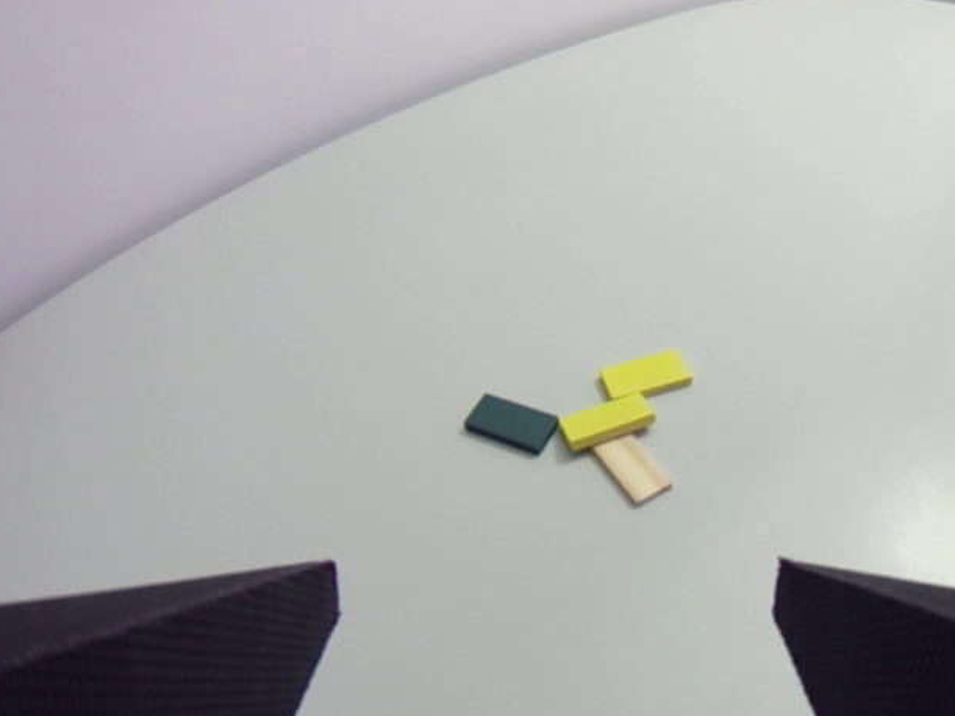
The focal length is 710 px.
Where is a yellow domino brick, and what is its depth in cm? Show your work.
Position in the image: (605, 421)
Edges: (564, 436), (648, 405)
Span in pixels = sqrt((648 - 564)^2 + (436 - 405)^2) = 90 px
True span: about 4.2 cm
Depth = focal length * true span / span in pixels = 710 * 4.2 / 90 = 33.1 cm
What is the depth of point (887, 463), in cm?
30.3
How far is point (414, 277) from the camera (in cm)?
43.5
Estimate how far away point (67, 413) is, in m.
0.401
